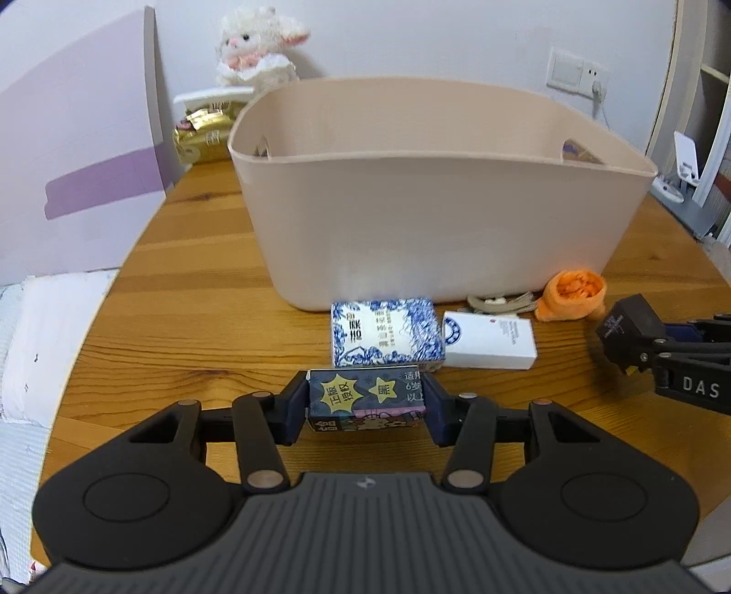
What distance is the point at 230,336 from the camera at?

The camera is 223 millimeters from the point at 230,336.

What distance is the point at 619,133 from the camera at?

The camera is 621 millimeters from the point at 619,133.

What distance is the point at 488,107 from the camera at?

The camera is 307 millimeters from the point at 488,107.

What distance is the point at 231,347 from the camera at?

The camera is 216 millimeters from the point at 231,347.

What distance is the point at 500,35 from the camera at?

The camera is 484 millimeters from the point at 500,35.

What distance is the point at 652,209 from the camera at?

The camera is 373 millimeters from the point at 652,209.

